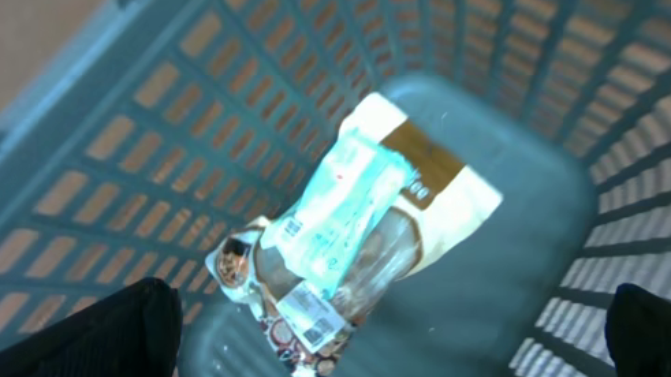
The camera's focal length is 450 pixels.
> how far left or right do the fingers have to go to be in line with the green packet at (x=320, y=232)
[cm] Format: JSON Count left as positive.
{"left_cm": 5.3}
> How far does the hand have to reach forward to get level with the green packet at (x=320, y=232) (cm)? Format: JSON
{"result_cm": 20.6}
